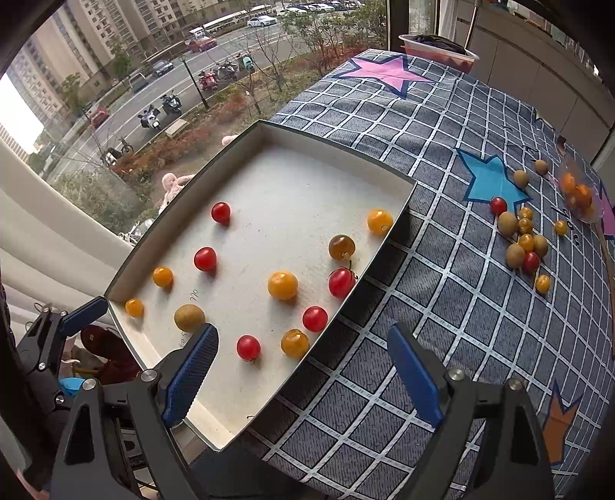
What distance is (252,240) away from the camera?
8.99 inches

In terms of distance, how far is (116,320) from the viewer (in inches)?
7.42

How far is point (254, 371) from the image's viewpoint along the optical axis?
181 mm

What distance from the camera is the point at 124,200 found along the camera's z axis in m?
1.460

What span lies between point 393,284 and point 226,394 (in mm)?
175

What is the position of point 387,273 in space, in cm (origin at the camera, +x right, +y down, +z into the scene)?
(7.6, 0.9, 20.1)

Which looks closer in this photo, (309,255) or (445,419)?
(445,419)

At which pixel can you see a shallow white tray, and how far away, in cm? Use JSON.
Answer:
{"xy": [269, 134], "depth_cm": 26.8}

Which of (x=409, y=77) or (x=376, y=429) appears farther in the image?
(x=409, y=77)

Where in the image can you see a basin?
(438, 44)

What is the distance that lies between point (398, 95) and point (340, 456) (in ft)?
1.597

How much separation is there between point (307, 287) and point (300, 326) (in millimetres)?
34

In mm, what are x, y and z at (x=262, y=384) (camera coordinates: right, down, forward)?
(-32, 102, 177)

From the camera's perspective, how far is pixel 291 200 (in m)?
0.240

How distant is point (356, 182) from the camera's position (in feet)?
0.782

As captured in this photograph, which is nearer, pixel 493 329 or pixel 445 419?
pixel 445 419

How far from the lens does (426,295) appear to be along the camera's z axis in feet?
0.608

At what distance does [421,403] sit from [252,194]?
24.4cm

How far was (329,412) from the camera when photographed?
16.3cm
